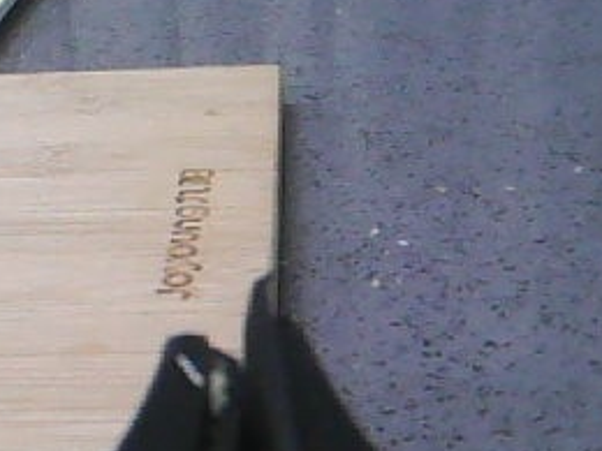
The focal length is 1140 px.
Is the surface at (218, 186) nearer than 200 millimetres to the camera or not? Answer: no
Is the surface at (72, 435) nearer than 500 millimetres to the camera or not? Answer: yes
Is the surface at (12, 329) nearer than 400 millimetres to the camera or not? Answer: yes
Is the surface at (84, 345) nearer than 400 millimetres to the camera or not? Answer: yes
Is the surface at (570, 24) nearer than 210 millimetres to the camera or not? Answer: no
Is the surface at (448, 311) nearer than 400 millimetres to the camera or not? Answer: yes
